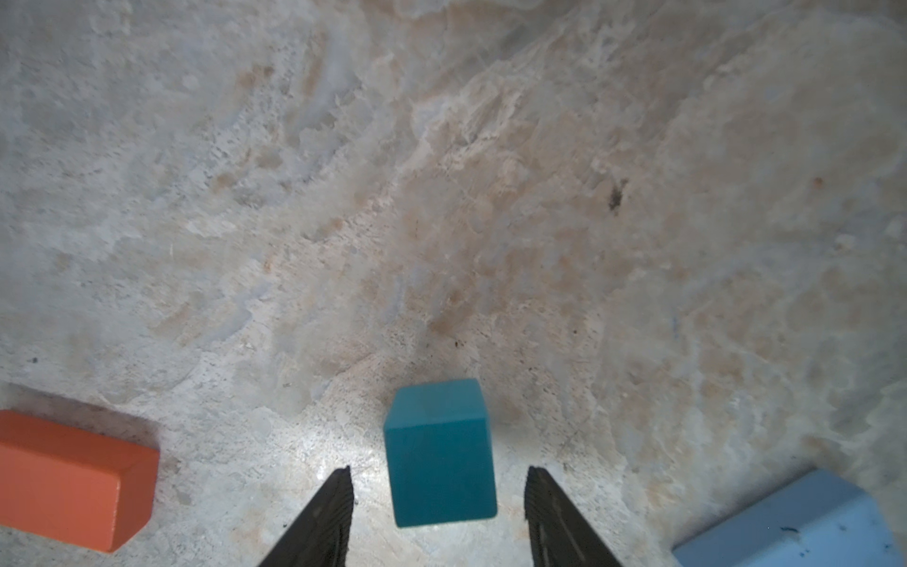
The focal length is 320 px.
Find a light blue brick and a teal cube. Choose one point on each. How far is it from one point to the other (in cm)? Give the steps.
Light blue brick: pixel (776, 534), depth ≈ 10.7 cm
Teal cube: pixel (436, 424), depth ≈ 8.7 cm
Gap in the image plane ≈ 12.2 cm
Depth gap = 10.7 - 8.7 = 2.0 cm
Total distance = √(gap in the image plane² + depth gap²) = √(12.2² + 2.0²) = 12.4 cm
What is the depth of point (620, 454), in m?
0.117
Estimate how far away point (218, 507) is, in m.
0.123
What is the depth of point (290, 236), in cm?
11.2
